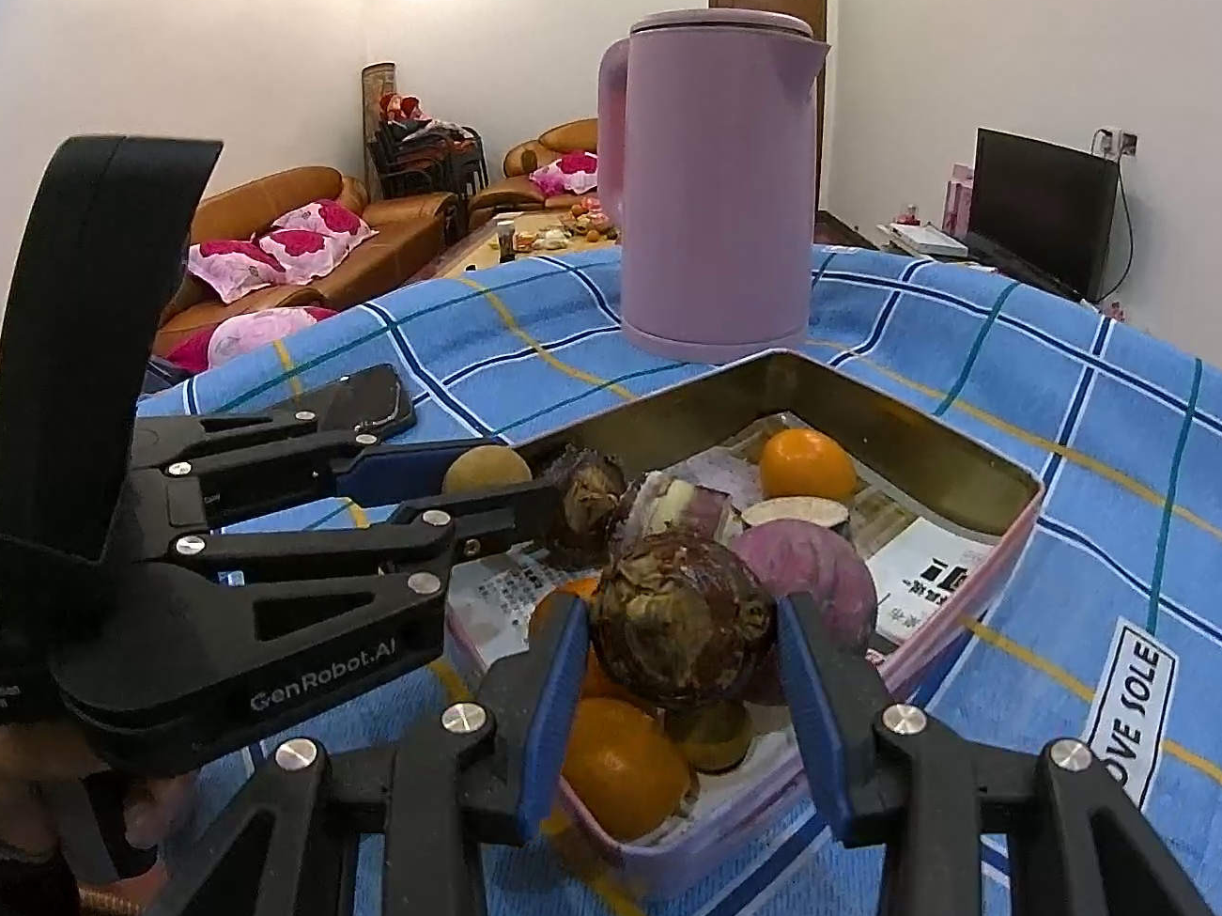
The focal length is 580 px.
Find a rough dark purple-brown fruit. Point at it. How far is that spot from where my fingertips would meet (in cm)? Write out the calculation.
Where the fingertips would meet: at (683, 619), depth ~ 12.9 cm
Rough dark purple-brown fruit: at (679, 616), depth ~ 11.5 cm
Forward = object depth - fingertip depth = 11.5 - 12.9 = -1.4 cm
Right of the fingertips ~ -0.1 cm
Down from the fingertips ~ -0.5 cm
Straight-line distance = sqrt(forward**2 + right**2 + down**2) = sqrt((-1.4)**2 + (-0.1)**2 + (-0.5)**2) = 1.5 cm
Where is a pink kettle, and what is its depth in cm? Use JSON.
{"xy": [705, 95], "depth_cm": 28.5}
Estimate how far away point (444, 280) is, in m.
0.421
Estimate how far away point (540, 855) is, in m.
0.128
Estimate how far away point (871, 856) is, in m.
0.127
